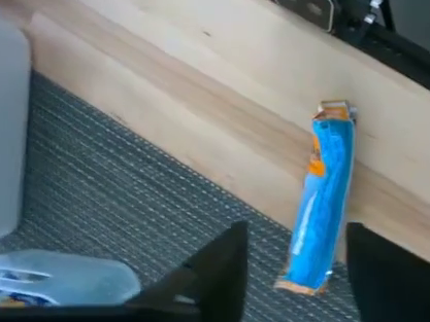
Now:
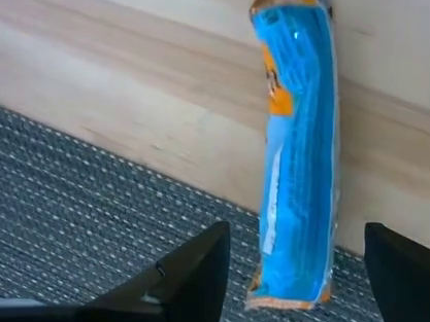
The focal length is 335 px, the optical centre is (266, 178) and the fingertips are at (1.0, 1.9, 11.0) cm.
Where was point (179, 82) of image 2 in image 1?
[253, 140]
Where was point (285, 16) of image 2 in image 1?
[330, 126]
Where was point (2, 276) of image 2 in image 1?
[101, 242]
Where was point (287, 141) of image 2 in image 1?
[319, 192]
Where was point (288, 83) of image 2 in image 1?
[325, 160]
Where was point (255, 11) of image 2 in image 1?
[315, 120]
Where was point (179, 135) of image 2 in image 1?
[246, 171]
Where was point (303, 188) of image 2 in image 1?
[324, 221]
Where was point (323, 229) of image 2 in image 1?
[331, 246]
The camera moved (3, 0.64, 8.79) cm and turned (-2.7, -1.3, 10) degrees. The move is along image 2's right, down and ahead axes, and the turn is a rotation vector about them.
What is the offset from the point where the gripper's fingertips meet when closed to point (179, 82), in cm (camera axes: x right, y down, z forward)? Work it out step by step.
In image 1: (253, 140)
Lens distortion: small
Corrected for the turn = (253, 140) rotated by (2.7, 1.3, -10) degrees = (253, 126)
Shift in x = 253 - 179 = 74 px
Pixels from centre = 253 - 266 = -13 px
Depth = (focal length × move right - pixels from centre × move ahead) / shift = (335 × 3 - (-13) × 8.79) / 74 = (1005 - (-114.27)) / 74 = 1119.27 / 74 = 15.1 cm
Right of the camera = (x - centre x) × depth / focal length = (179 - 266) × 15.1 / 335 = -3.9 cm
Down from the camera = (y - centre y) × depth / focal length = (82 - 178) × 15.1 / 335 = -4.3 cm
From the fingertips = (right, down, depth) - fingertips = (-3.9, -4.3, 15.1) - (1.0, 1.9, 11.0) = (-4.9, -6.2, 4.1) cm
Between the fingers? no
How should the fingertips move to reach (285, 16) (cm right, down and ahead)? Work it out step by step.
In image 1: (330, 126)
Lens distortion: small
Corrected for the turn = (330, 126) rotated by (2.7, 1.3, -10) degrees = (327, 98)
Shift in y = 98 - 16 = 82 px
Pixels from centre = 98 - 178 = -80 px
Depth = (focal length × move down - pixels from centre × move ahead) / shift = (335 × 0.64 - (-80) × 8.79) / 82 = (214.4 - (-703.2)) / 82 = 917.6 / 82 = 11.2 cm
Right of the camera = (x - centre x) × depth / focal length = (285 - 266) × 11.2 / 335 = 0.6 cm
Down from the camera = (y - centre y) × depth / focal length = (16 - 178) × 11.2 / 335 = -5.4 cm
From the fingertips = (right, down, depth) - fingertips = (0.6, -5.4, 11.2) - (1.0, 1.9, 11.0) = (-0.4, -7.3, 0.2) cm
Between the fingers? no
